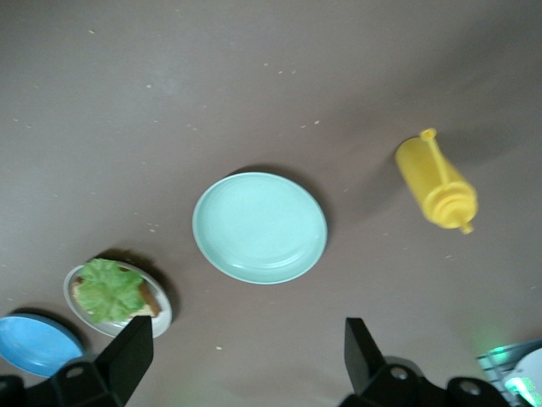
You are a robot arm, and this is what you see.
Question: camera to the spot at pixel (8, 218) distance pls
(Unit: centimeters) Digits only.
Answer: 58

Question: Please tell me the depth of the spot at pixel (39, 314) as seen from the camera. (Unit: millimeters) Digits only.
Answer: 702

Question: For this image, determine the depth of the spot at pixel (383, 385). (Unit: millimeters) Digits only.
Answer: 98

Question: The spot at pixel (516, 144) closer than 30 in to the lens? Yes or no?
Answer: Yes.

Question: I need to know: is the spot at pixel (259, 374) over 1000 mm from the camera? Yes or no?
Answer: No.

